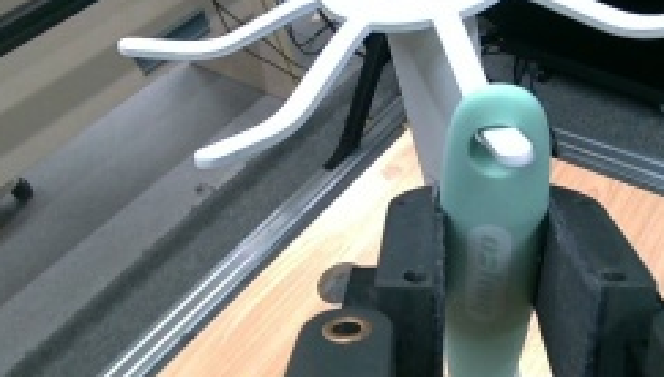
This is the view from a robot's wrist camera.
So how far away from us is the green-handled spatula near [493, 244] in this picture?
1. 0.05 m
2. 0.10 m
2

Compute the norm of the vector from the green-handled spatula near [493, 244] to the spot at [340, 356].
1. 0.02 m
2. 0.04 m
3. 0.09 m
2

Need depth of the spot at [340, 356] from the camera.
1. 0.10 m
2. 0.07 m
2

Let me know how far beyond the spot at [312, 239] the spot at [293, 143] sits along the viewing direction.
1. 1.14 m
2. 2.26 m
1

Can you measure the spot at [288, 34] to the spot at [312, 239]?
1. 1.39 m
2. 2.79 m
1

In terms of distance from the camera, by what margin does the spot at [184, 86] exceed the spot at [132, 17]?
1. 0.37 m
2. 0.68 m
2

